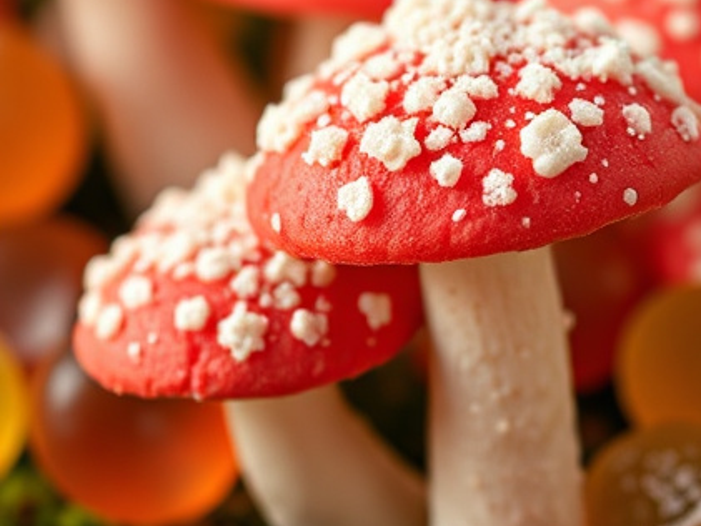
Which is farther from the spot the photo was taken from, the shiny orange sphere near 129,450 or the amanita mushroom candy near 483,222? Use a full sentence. Checking the shiny orange sphere near 129,450 against the amanita mushroom candy near 483,222, the farther from the camera turns out to be the shiny orange sphere.
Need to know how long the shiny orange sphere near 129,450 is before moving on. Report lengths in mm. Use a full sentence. From one end to the other, the shiny orange sphere near 129,450 is roughly 18 millimeters.
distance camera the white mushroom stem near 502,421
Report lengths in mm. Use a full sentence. Relative to the camera, the white mushroom stem near 502,421 sits at a depth of 139 millimeters.
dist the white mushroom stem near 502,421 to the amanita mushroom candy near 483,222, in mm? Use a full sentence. Measured in 3D, the distance from the white mushroom stem near 502,421 to the amanita mushroom candy near 483,222 is 26 millimeters.
